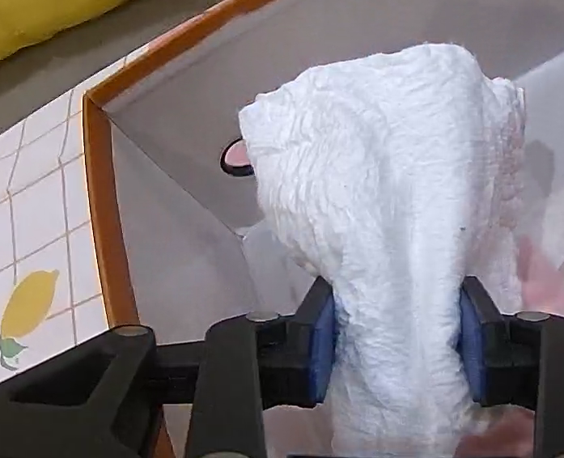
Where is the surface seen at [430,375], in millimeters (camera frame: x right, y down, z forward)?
(30, 31, 121)

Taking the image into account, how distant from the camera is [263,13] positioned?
19.9 cm

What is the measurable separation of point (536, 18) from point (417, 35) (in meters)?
0.056

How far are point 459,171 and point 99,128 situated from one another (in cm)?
12.7

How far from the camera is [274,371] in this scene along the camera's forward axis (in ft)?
0.345

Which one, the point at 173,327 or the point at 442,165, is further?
the point at 173,327

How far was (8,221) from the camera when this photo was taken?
0.376 metres

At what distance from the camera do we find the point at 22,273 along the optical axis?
1.152ft

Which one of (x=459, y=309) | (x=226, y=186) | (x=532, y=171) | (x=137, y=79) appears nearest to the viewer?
(x=459, y=309)

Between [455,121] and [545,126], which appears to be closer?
[455,121]

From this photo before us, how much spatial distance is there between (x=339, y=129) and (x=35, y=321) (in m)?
0.262

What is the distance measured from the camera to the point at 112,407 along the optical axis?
0.078 metres

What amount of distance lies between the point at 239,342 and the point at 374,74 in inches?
3.09

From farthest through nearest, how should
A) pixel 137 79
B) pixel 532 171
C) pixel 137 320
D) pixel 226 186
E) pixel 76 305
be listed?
pixel 76 305 > pixel 226 186 > pixel 532 171 > pixel 137 79 > pixel 137 320

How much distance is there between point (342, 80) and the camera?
0.478ft

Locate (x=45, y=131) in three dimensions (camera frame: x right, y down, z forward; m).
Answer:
(-0.169, -0.063, 0.400)

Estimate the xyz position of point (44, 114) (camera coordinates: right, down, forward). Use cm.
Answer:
(-17.6, -7.7, 41.1)

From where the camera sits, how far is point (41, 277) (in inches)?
13.48

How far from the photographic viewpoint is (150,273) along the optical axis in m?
0.188

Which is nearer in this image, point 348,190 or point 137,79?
point 348,190

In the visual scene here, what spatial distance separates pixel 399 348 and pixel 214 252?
13.9 centimetres

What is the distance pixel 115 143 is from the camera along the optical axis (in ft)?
0.686

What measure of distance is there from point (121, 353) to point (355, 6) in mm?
158
